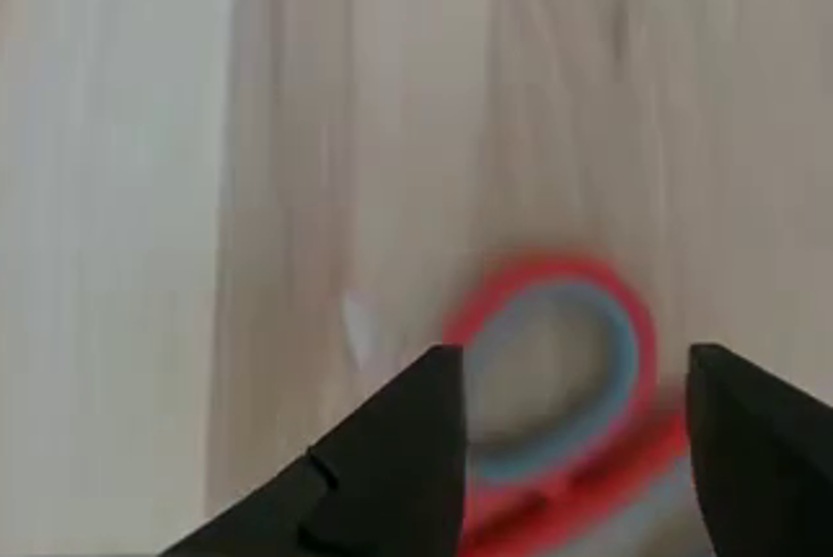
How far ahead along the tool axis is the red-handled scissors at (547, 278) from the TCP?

Around 51 mm.

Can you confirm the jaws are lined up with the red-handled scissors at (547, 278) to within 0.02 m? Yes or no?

Yes.

